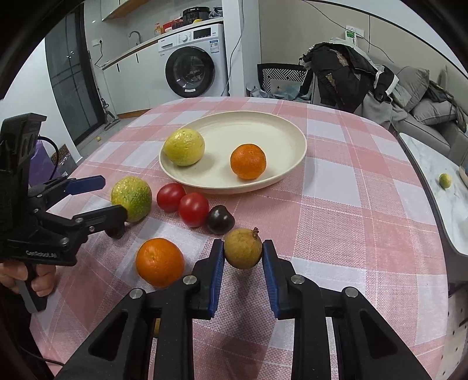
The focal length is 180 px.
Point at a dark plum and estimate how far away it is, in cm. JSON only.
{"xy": [220, 220], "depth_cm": 14.8}
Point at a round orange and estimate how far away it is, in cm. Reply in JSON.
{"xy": [159, 262], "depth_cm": 11.3}
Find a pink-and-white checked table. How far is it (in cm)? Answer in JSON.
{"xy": [336, 205], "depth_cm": 17.3}
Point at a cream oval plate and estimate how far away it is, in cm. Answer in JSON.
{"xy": [290, 140], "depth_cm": 23.7}
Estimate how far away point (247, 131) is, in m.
0.271
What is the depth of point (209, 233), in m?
0.161
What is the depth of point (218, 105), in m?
0.399
